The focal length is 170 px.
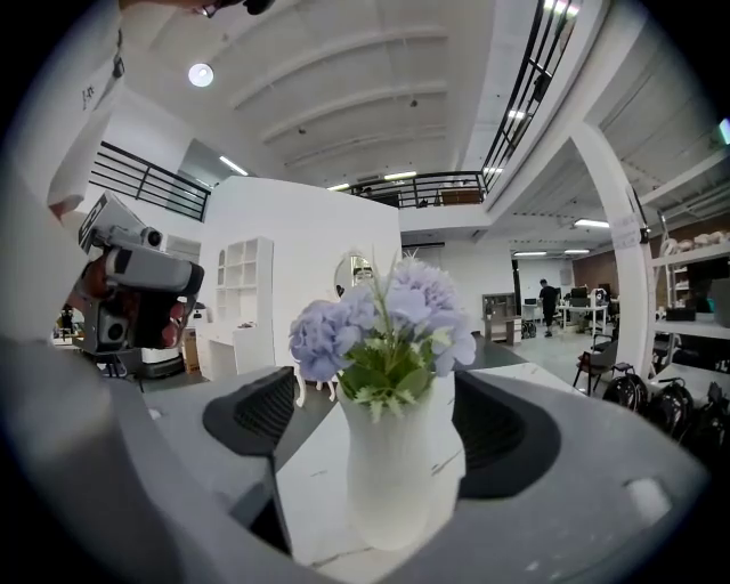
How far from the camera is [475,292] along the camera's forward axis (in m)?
4.067

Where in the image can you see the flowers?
[382, 324]

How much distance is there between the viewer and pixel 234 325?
218.5 centimetres

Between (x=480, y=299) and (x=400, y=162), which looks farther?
(x=400, y=162)

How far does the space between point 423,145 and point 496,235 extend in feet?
12.841

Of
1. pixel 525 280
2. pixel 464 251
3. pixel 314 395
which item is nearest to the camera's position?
pixel 314 395

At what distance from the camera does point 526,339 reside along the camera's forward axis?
3675 millimetres

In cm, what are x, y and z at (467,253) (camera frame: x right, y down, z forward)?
(257.1, -90.5, 414.0)

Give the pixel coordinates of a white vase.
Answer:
(392, 468)

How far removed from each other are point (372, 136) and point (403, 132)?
0.995m

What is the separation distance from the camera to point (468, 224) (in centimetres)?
304.6

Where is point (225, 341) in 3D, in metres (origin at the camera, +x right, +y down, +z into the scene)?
(-2.071, 0.770, 2.013)

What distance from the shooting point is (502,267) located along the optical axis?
389.9 centimetres

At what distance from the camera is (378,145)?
193.21 inches

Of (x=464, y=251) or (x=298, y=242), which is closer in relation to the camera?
(x=298, y=242)

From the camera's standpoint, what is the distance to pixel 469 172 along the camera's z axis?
3047mm

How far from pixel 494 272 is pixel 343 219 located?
4.117 metres

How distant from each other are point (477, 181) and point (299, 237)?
3.780 m

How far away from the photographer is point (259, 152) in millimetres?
4338
